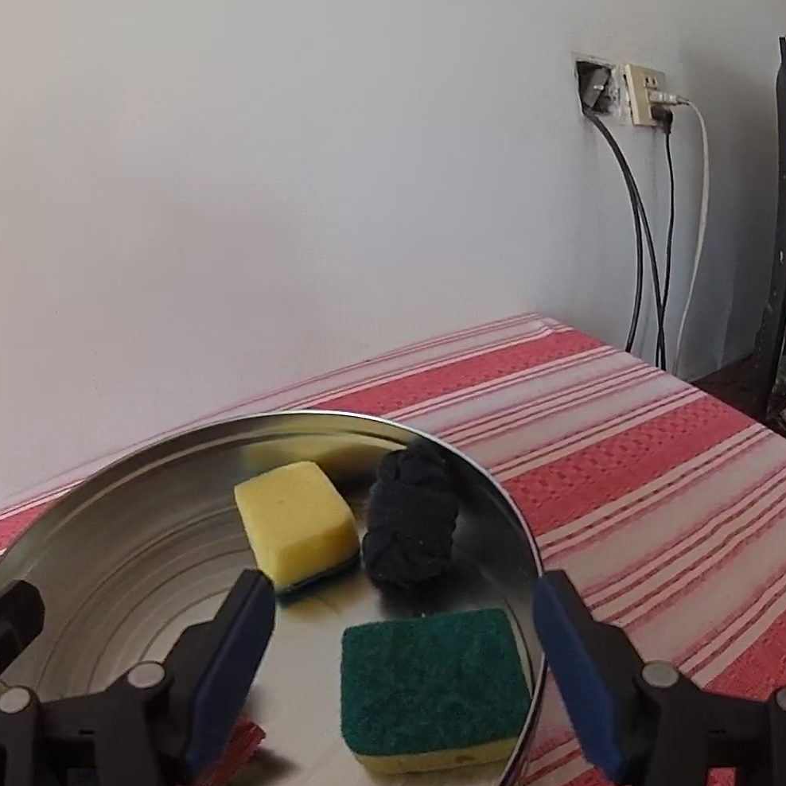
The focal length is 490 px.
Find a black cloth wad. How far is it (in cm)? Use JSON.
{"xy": [412, 523], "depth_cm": 21.1}
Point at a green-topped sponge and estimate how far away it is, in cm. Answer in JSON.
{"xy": [432, 686], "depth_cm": 15.5}
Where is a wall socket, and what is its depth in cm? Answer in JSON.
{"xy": [643, 94], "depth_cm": 43.7}
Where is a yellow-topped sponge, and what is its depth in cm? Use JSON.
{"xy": [297, 519], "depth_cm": 23.9}
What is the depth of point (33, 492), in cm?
36.4
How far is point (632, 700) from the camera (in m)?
0.07
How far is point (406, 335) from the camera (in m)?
0.48
